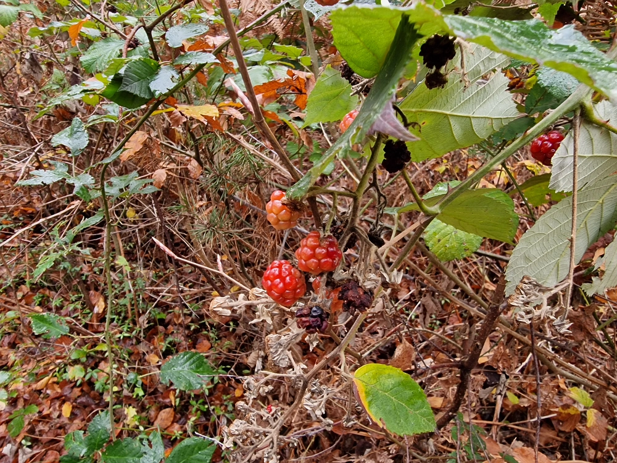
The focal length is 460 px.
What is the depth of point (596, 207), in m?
0.195
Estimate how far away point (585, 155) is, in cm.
18.2
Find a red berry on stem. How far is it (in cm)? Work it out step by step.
Location: (318, 254)
Edge pixels: (295, 255), (341, 252)
Apparent span = √((341 - 295)² + (255 - 252)²) = 46 px
True span ≈ 1.6 cm
Depth = focal length · true span / apparent span = 460 · 1.6 / 46 = 16.0 cm
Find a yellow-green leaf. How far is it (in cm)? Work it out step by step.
Location: (393, 400)
Edge pixels: (357, 369), (431, 431)
Apparent span = √((431 - 357)² + (431 - 369)²) = 97 px
True span ≈ 4.1 cm
Depth = focal length · true span / apparent span = 460 · 4.1 / 97 = 19.4 cm
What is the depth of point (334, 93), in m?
0.183
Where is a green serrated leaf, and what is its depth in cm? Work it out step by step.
Location: (368, 105)
Edge pixels: (300, 198), (418, 4)
Apparent span = √((418 - 300)² + (198 - 4)²) = 227 px
True span ≈ 5.8 cm
Depth = focal length · true span / apparent span = 460 · 5.8 / 227 = 11.8 cm
